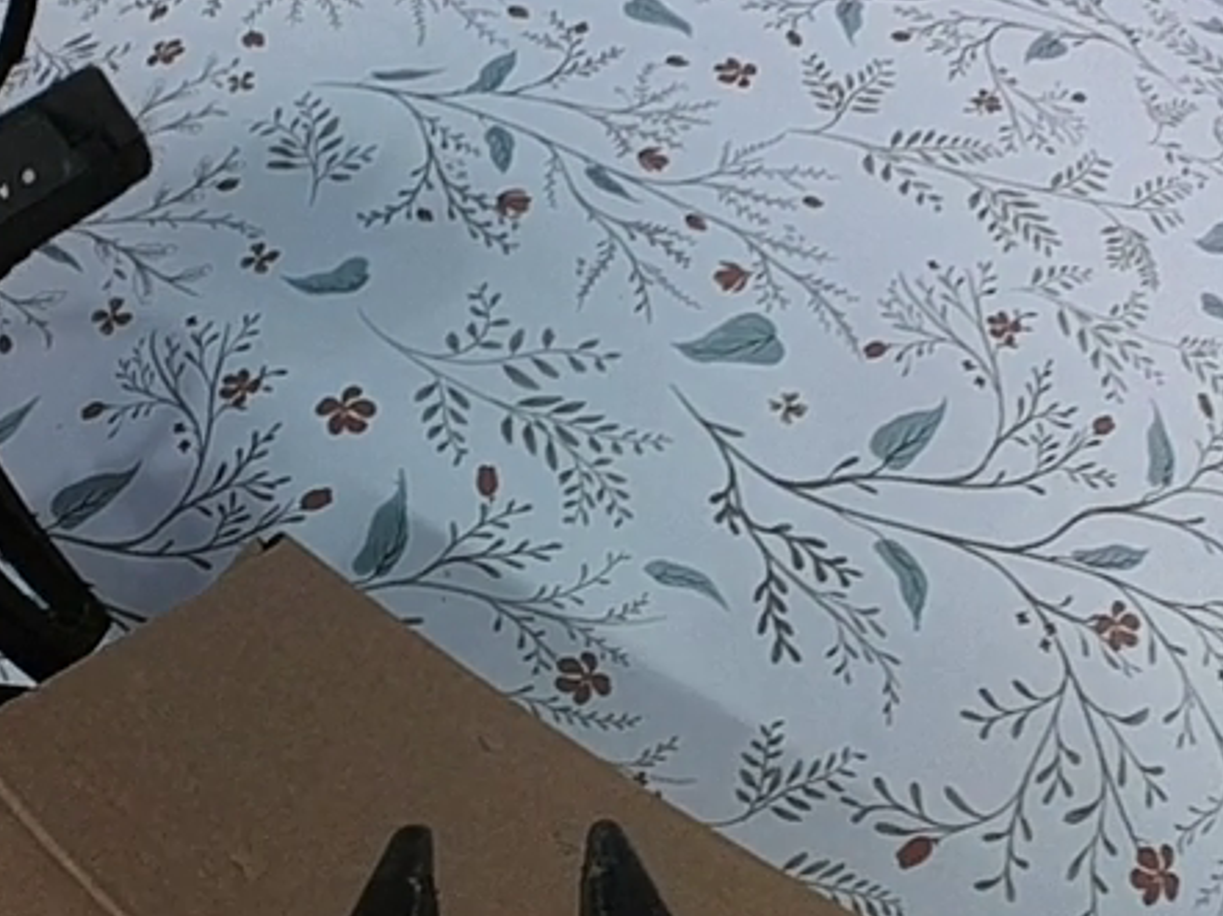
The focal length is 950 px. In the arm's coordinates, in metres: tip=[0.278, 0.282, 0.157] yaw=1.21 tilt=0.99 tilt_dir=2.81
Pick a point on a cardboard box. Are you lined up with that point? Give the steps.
Cardboard box: pixel (131, 856)
Where the gripper would land if lowered vertically: (519, 874)
Error right in the image ≈ -0.060 m
Error up in the image ≈ -0.001 m
Image right, in the arm's axes = (cos(yaw), sin(yaw)) = (cos(1.21), sin(1.21)) = (0.353, 0.936)
Image up, in the arm's axes = (-sin(yaw), cos(yaw)) = (-0.936, 0.353)
Move = error right × image right + error up × image up = -0.060 × (0.353, 0.936) + (-0.001) × (-0.936, 0.353) = (-0.020, -0.057) m
Goal = tip + move = (0.278, 0.282) + (-0.020, -0.057) = (0.258, 0.225) m
Distance to move = √((-0.020)² + (-0.057)²) = 0.060 m
Lined up (within 0.02 m)? 0.060 ≥ 0.02, so no
